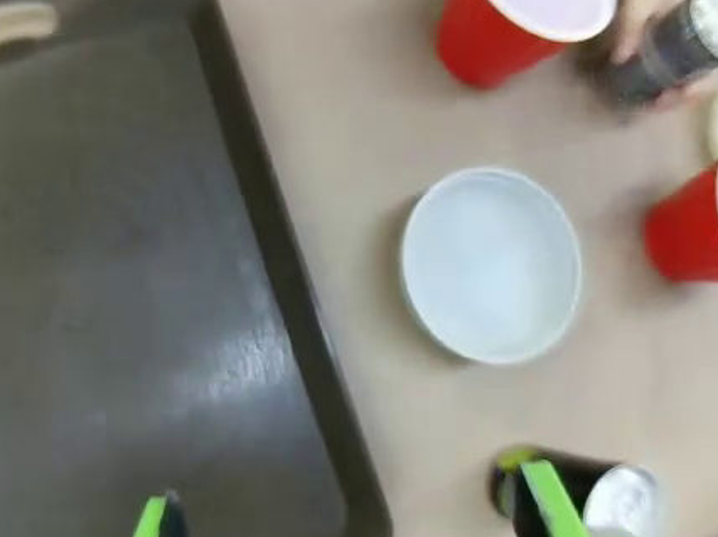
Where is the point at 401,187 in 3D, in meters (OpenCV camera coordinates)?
(0.029, -0.054, 0.404)

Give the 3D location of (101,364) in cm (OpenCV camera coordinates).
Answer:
(-14.5, 5.5, 32.3)

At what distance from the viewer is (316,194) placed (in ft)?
1.251

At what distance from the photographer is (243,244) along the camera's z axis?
1.179ft

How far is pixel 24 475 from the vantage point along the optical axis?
30.0 centimetres

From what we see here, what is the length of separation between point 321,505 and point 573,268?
23.6cm

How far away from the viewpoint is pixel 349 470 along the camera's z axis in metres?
0.351

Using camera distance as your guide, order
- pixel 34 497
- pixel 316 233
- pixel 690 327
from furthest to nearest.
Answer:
pixel 690 327 → pixel 316 233 → pixel 34 497

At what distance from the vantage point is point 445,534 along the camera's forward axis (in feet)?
1.278

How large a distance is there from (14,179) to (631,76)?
0.435m

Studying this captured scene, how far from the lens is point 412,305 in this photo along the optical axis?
1.253ft

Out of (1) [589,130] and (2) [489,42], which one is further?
(1) [589,130]

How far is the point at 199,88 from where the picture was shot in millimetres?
359

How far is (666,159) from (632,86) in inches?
4.28

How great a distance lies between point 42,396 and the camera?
309mm

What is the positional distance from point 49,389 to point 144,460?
0.223 feet

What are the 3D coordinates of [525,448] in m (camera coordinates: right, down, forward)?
(0.121, 0.129, 0.418)

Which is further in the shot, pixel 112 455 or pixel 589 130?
pixel 589 130

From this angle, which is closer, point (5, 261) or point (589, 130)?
point (5, 261)

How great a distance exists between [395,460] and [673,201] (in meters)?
0.277

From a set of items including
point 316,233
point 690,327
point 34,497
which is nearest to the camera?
point 34,497

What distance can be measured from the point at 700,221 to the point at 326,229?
25.6 cm

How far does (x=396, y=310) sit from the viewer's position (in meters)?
0.392
